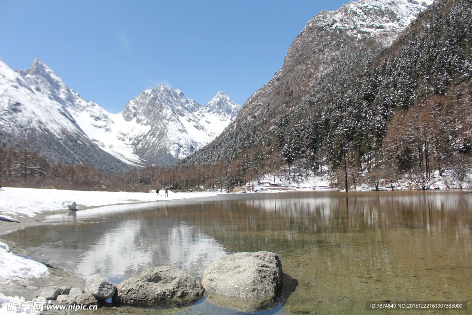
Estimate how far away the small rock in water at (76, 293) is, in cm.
668.4
